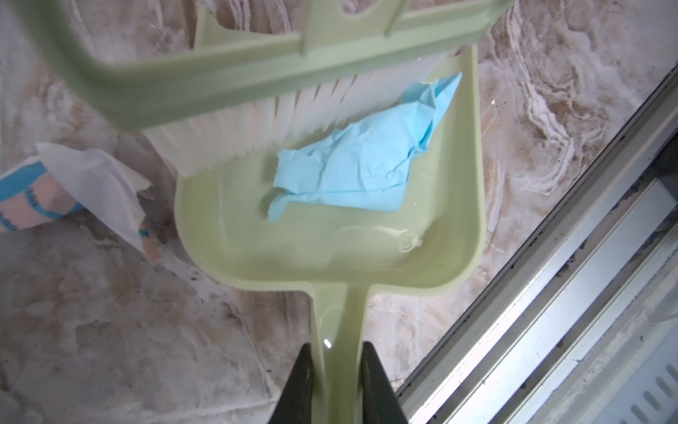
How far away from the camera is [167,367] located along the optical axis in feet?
0.41

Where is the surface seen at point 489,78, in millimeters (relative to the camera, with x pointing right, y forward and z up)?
(84, 129, 74)

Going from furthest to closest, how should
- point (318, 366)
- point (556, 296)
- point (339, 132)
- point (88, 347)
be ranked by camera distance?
point (556, 296), point (88, 347), point (339, 132), point (318, 366)

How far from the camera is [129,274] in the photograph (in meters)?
0.12

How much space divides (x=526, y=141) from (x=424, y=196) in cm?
6.8

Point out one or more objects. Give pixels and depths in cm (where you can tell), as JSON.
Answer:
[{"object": "white printed scrap", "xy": [91, 183], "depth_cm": 10.0}, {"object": "brush", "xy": [234, 85]}, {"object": "dustpan", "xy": [330, 242], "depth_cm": 11.4}]

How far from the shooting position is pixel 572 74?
133mm

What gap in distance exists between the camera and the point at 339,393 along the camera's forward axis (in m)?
0.07

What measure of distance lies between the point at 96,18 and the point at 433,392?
25.2cm

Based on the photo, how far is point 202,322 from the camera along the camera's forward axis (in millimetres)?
125

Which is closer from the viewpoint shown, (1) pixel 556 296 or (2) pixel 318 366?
(2) pixel 318 366

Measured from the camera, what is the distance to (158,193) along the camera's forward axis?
120mm

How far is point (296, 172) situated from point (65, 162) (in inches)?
3.78

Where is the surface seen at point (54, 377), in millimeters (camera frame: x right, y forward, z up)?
(-144, 121, -74)

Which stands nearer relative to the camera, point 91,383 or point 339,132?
point 339,132

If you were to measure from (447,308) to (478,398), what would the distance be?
0.185ft

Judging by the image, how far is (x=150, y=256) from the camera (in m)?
0.11

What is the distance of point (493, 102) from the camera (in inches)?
5.13
